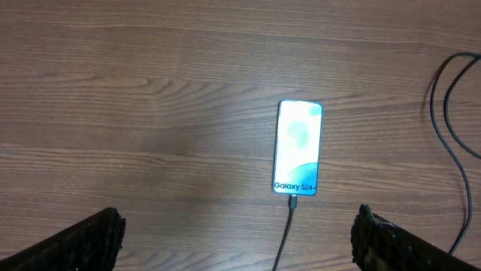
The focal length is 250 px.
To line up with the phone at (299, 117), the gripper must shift right.
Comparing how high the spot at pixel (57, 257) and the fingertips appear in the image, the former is lower.
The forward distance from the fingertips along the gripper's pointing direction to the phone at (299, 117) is 31.4 centimeters.
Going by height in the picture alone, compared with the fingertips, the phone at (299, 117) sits higher.
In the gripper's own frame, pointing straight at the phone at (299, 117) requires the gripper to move down.
